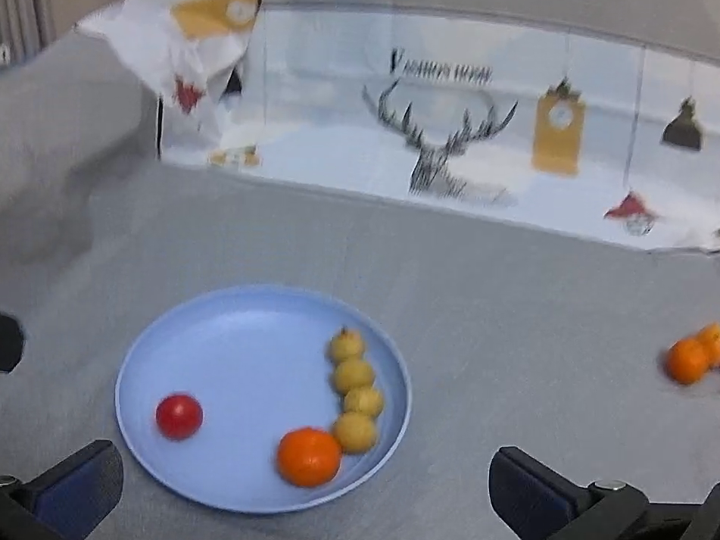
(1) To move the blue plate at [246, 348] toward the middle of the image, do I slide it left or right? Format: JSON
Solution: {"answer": "right"}
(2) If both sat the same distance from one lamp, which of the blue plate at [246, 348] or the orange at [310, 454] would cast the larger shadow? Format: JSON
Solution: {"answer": "the blue plate"}
